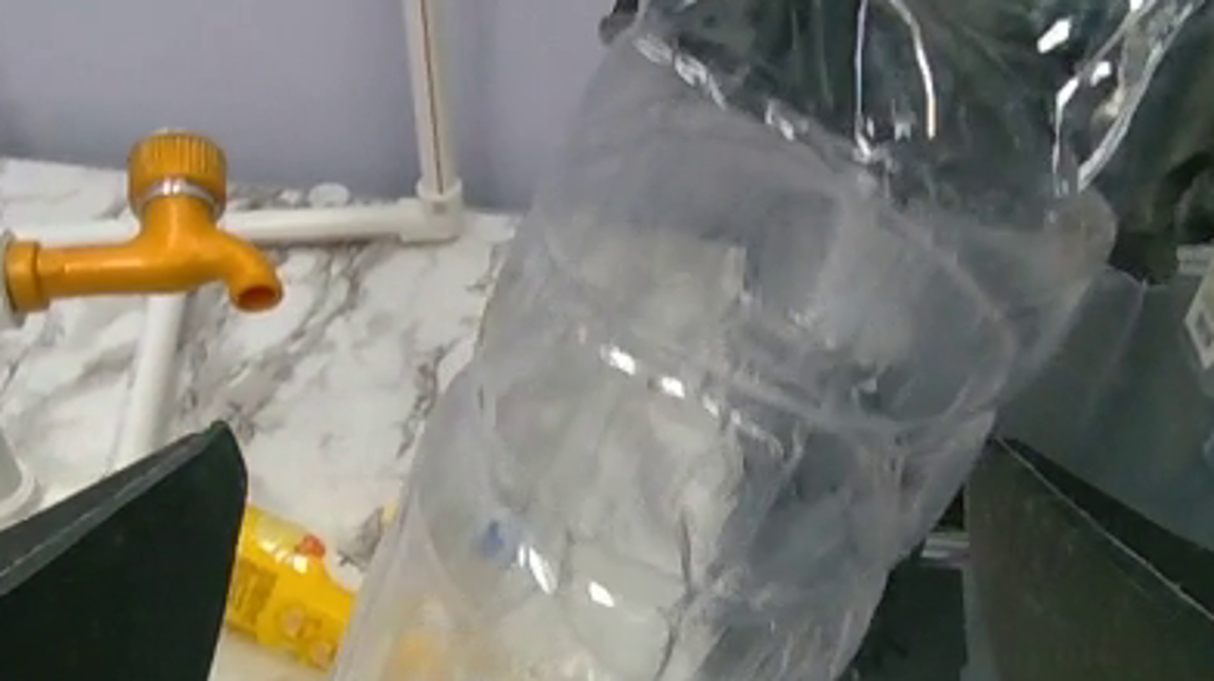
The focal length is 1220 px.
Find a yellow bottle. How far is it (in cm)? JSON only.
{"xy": [286, 605], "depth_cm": 62.5}
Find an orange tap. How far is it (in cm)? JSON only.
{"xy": [184, 249], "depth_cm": 46.3}
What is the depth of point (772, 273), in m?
0.099
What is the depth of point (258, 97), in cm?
95.9
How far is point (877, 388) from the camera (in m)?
0.102
